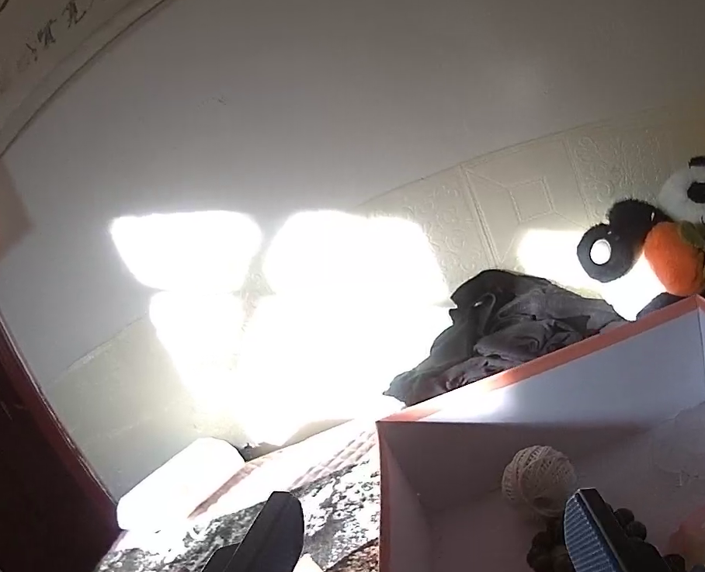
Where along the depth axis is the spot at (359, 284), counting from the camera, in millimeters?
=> Its depth is about 780 mm.
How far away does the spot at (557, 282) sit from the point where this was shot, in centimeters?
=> Estimated at 72.9 cm.
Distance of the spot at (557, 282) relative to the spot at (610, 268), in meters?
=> Roughly 0.170 m in a straight line.
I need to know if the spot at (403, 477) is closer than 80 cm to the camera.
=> yes
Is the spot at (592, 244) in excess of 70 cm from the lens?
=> no
